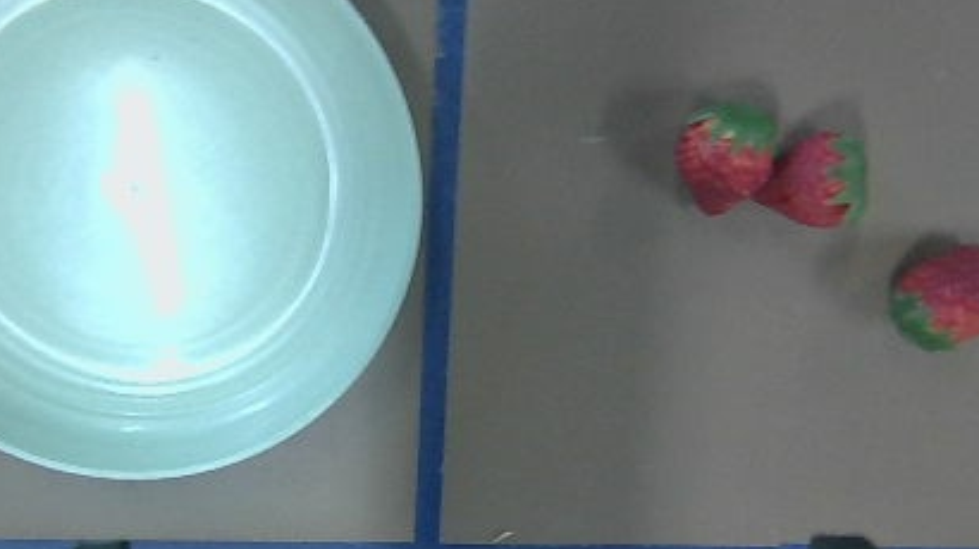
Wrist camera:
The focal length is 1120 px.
depth of the small red strawberry at (727, 158) (mm)	355
the small red strawberry at (727, 158) aperture needed (mm)	33
